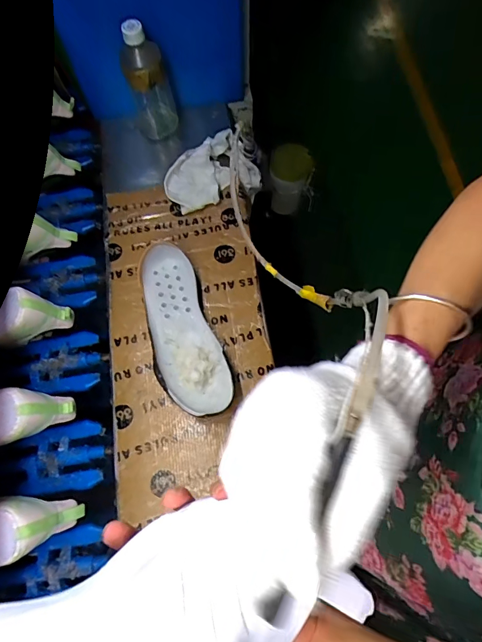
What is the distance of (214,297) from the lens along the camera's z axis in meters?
0.62

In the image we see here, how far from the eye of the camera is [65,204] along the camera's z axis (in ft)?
2.23

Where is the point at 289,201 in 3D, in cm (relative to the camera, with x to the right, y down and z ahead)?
(9.6, -23.6, 80.4)

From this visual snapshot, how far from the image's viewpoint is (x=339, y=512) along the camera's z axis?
200 millimetres

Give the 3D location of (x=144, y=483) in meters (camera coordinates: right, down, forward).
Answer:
(-0.127, 0.214, 0.533)

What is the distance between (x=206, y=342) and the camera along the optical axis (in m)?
0.57

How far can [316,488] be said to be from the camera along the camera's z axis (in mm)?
188

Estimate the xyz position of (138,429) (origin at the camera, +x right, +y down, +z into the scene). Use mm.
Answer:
(-140, 148, 555)

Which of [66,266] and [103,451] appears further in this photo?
[66,266]

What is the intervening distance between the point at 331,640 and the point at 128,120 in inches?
29.39

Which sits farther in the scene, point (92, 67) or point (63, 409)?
point (92, 67)

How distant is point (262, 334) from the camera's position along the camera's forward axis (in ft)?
1.97

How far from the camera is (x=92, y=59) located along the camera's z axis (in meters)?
0.63

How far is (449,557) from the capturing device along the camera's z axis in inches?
12.16

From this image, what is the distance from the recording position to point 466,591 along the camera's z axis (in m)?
0.30

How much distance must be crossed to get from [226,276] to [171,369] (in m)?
0.17

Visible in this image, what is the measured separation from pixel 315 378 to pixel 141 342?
1.402 feet

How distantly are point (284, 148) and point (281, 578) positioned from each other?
0.71m

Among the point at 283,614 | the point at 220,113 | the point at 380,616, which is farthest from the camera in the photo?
the point at 220,113

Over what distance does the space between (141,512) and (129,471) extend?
5.3 centimetres

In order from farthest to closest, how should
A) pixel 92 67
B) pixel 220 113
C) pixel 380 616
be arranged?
pixel 220 113 > pixel 92 67 > pixel 380 616

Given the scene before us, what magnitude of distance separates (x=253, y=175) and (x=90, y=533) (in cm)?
58.9

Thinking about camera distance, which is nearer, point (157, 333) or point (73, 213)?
point (157, 333)
